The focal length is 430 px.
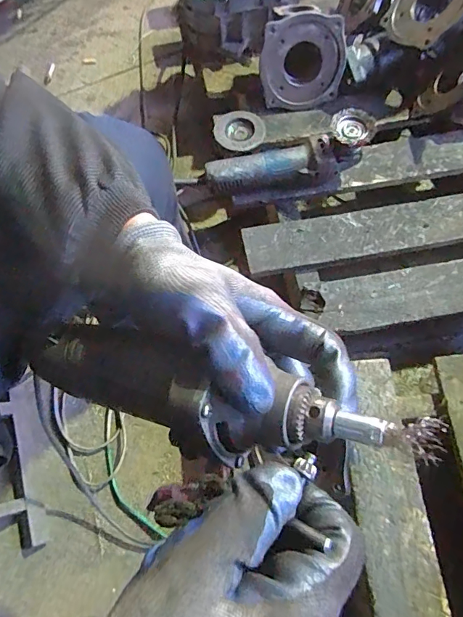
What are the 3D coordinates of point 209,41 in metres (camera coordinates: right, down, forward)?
(-0.046, -0.554, 0.893)

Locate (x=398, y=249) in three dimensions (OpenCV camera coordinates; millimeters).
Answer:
(284, -101, 732)

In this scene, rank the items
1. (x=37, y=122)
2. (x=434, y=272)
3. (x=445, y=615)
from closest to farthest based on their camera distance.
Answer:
(x=37, y=122) → (x=445, y=615) → (x=434, y=272)

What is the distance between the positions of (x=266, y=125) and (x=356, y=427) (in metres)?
0.761

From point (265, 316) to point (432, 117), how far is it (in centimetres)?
75.3

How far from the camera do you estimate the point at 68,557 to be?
671 mm

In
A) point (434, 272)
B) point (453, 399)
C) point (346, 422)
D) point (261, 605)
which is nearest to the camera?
point (261, 605)

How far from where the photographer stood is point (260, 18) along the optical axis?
851 mm

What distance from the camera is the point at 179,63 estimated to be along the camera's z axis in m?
1.074

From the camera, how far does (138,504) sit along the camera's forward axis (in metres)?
0.691

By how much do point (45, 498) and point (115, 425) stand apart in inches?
5.85

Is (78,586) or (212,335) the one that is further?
(78,586)

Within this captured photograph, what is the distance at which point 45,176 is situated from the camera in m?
0.273

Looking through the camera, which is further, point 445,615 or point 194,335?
point 445,615

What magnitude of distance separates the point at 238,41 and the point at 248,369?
0.925 m

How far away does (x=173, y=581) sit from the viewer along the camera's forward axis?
169mm

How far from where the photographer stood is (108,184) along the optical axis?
27.2cm

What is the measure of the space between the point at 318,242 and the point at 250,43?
0.500m

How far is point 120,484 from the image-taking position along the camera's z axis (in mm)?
702

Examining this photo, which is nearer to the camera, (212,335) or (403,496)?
(212,335)

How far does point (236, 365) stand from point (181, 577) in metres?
0.090

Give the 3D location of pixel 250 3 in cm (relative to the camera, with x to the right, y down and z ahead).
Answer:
(3.6, -59.8, 84.4)

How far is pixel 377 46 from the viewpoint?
0.818m
